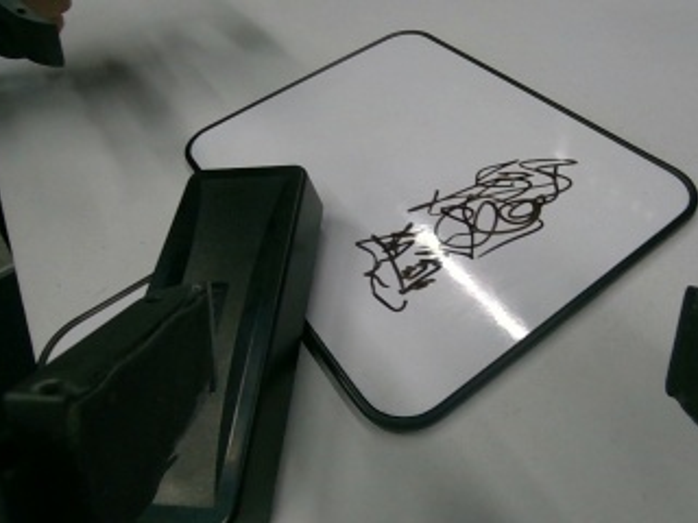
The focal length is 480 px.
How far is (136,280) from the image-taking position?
0.713 ft

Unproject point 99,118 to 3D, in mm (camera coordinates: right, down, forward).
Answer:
(-155, -89, 310)

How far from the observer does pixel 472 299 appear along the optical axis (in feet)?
0.56

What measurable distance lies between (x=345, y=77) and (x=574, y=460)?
23.0 centimetres

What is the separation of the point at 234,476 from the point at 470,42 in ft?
0.86

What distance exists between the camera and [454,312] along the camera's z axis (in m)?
0.17

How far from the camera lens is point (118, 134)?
29.5 cm

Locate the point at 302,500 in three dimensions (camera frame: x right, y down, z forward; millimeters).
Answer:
(-14, 72, 145)

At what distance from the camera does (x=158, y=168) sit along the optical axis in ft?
0.87

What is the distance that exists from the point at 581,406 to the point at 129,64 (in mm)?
357

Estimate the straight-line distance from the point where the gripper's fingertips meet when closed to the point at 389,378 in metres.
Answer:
0.06

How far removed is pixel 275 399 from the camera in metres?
0.15

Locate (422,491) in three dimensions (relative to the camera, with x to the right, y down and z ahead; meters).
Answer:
(0.022, 0.068, 0.138)

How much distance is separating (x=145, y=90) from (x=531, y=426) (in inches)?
12.03

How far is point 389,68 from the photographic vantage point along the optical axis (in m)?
0.27

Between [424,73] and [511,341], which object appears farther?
[424,73]

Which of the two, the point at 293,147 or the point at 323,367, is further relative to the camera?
the point at 293,147

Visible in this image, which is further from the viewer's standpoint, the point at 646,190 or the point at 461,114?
the point at 461,114

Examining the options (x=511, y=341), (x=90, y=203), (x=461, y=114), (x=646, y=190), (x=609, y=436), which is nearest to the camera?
(x=609, y=436)

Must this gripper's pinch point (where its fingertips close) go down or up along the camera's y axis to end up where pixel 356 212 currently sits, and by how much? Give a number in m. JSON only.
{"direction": "up", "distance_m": 0.028}

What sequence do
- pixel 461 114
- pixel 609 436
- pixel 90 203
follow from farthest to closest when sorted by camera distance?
pixel 90 203 → pixel 461 114 → pixel 609 436

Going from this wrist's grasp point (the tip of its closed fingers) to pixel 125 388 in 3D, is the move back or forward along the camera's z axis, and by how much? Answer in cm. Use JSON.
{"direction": "back", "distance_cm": 4.6}

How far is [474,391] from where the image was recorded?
15.1cm

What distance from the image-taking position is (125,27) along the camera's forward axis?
38.9 cm

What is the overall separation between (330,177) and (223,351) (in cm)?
10.8

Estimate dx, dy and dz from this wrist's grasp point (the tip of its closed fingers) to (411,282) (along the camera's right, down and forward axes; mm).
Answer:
(5, 1, 70)

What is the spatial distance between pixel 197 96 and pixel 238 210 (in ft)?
0.52
